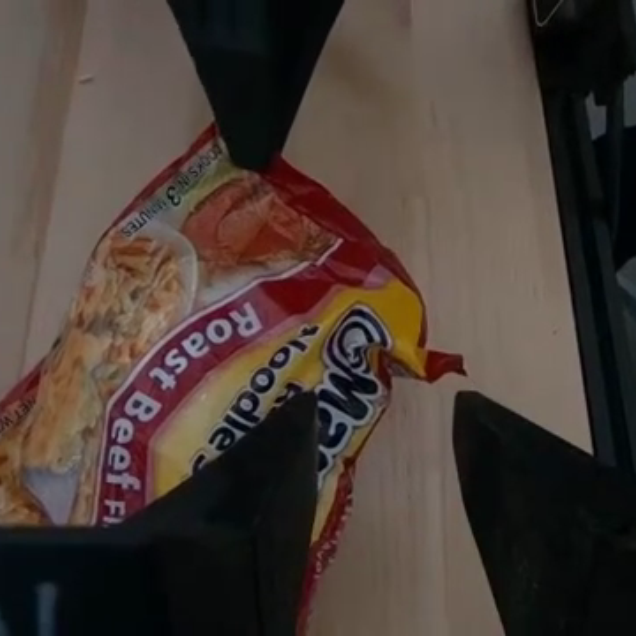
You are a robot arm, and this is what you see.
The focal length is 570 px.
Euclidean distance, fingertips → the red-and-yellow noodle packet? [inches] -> 2
